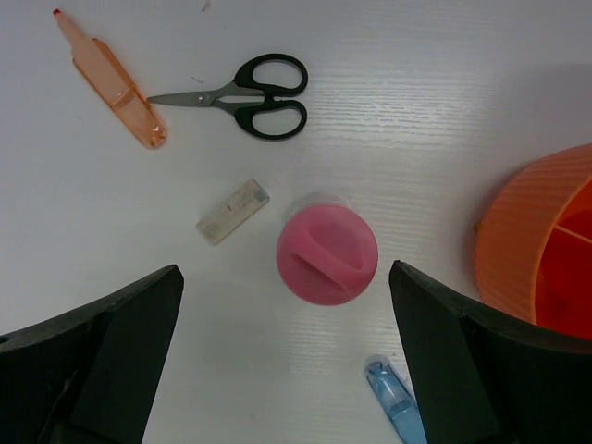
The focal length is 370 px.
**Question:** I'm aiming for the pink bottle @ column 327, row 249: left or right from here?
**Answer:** right

